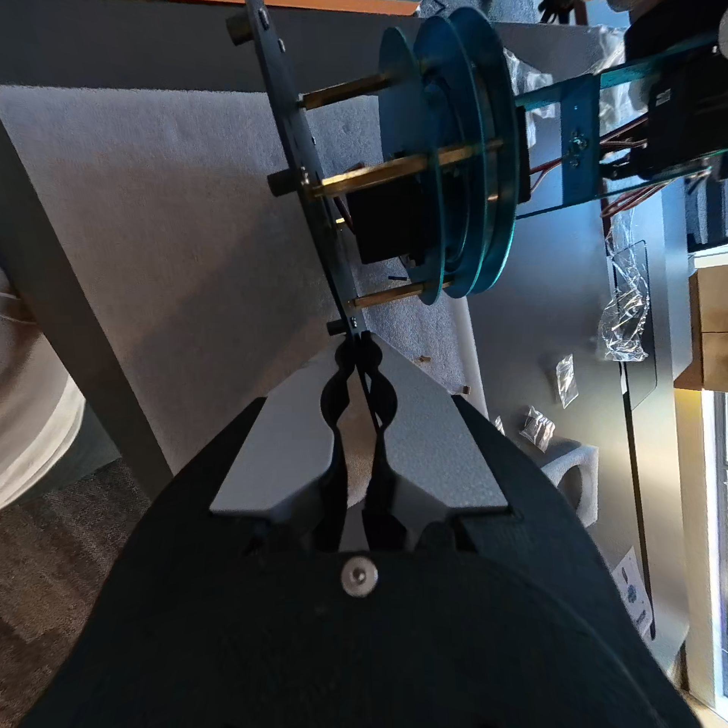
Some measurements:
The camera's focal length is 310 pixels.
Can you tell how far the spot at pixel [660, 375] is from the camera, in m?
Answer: approx. 0.540 metres
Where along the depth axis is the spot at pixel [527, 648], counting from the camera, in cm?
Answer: approx. 4.3 centimetres
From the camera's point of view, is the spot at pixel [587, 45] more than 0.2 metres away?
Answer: yes
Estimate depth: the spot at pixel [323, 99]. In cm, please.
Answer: approx. 12.4 centimetres
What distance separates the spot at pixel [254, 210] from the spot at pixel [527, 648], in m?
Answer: approx. 0.242 metres
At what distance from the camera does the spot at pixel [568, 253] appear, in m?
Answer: approx. 0.383 metres
